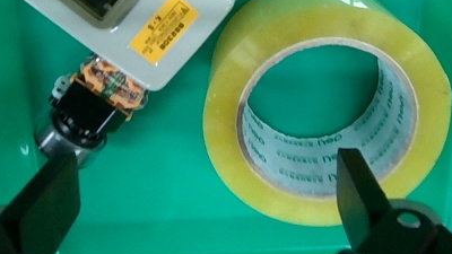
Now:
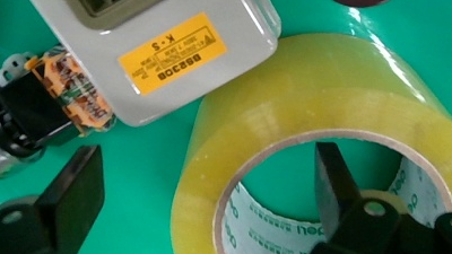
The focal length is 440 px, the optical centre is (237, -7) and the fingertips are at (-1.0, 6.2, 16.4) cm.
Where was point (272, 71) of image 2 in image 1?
[245, 22]
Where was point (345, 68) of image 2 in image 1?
[294, 0]
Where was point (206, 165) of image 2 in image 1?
[217, 102]
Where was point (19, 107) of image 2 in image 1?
[76, 110]
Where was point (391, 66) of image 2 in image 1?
out of view
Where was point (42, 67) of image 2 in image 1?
[82, 75]
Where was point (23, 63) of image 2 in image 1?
[68, 80]
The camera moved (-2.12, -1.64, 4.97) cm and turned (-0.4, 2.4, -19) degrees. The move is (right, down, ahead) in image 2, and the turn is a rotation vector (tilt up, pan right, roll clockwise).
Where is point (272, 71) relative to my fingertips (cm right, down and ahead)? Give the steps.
Match in image 1: (245, 22)
Lens distortion: small
Without the rotation = (245, 22) rotated by (0.4, -2.4, 19) degrees = (218, 17)
Disparity in x = 218 − 272 = -54 px
Pixels from centre = 218 − 237 = -19 px
Depth = (focal length × move right − pixels from centre × move ahead) / disparity = (440 × (-2.12) − (-19) × 4.97) / (-54) = (-932.8 − (-94.43)) / (-54) = -838.37 / (-54) = 15.5 cm
Right of the camera = (x − centre x) × depth / focal length = (272 − 237) × 15.5 / 440 = 1.2 cm
Down from the camera = (y − centre y) × depth / focal length = (71 − (-7)) × 15.5 / 440 = 2.7 cm
From the fingertips = (right, down, depth) − fingertips = (1.2, 2.7, 15.5) − (-1.0, 6.2, 16.4) = (2.2, -3.5, -0.9) cm
Is that point where the fingertips would close? no
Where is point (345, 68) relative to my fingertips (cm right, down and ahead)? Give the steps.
Match in image 1: (294, 0)
Lens distortion: small
Without the rotation = (294, 0) rotated by (0.4, -2.4, 19) degrees = (271, 12)
Disparity in x = 271 − 345 = -74 px
Pixels from centre = 271 − 237 = 34 px
Depth = (focal length × move right − pixels from centre × move ahead) / disparity = (440 × (-2.12) − 34 × 4.97) / (-74) = (-932.8 − 168.98) / (-74) = -1101.78 / (-74) = 14.9 cm
Right of the camera = (x − centre x) × depth / focal length = (345 − 237) × 14.9 / 440 = 3.7 cm
Down from the camera = (y − centre y) × depth / focal length = (68 − (-7)) × 14.9 / 440 = 2.5 cm
From the fingertips = (right, down, depth) − fingertips = (3.7, 2.5, 14.9) − (-1.0, 6.2, 16.4) = (4.7, -3.7, -1.5) cm
Is that point where the fingertips would close? no
